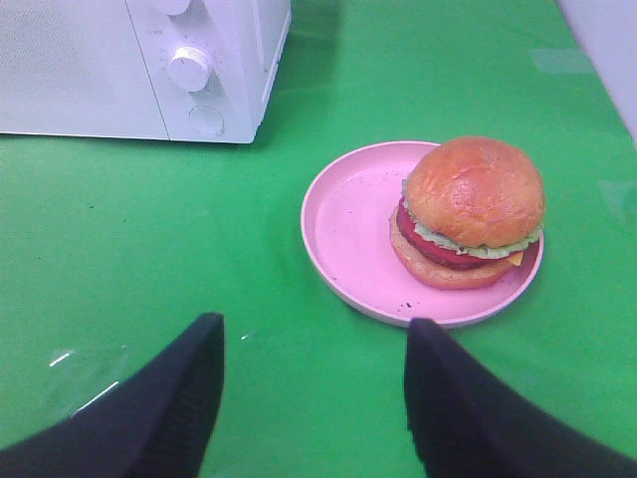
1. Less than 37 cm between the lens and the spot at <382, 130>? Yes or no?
no
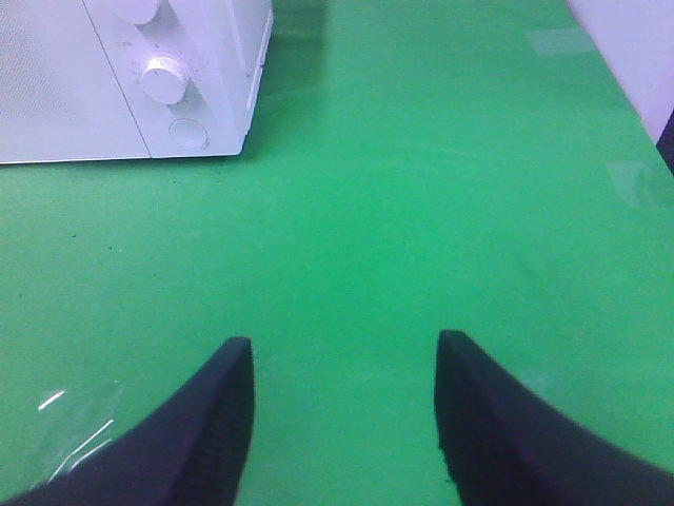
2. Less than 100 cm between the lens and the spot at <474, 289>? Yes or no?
yes
